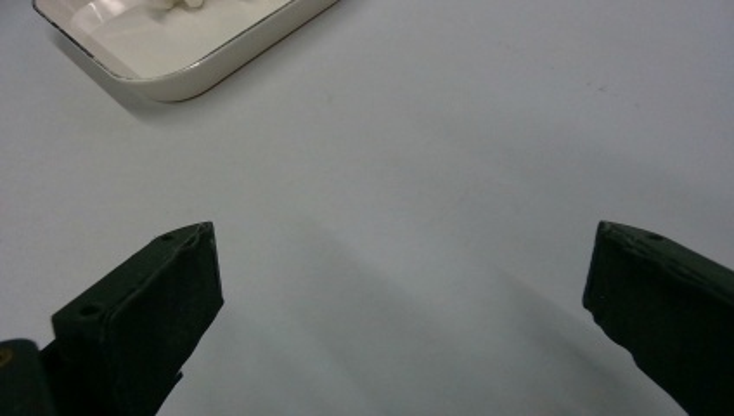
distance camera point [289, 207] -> around 140 millimeters
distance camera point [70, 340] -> around 54 millimeters
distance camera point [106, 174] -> around 159 millimeters
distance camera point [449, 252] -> around 124 millimeters
